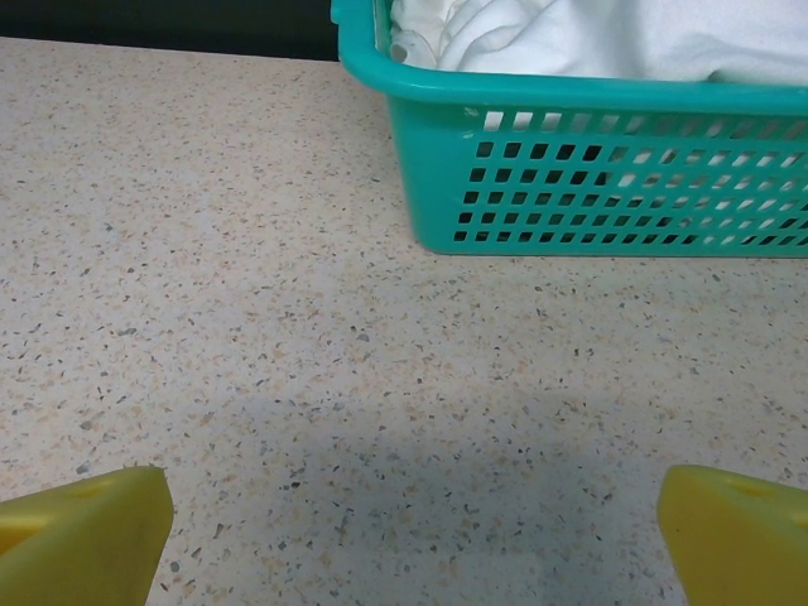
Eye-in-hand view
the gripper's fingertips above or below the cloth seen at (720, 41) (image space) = below
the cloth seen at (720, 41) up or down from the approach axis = up
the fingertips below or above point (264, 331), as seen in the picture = below
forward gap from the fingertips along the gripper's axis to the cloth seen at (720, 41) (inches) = 5
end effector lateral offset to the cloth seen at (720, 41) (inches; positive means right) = +4
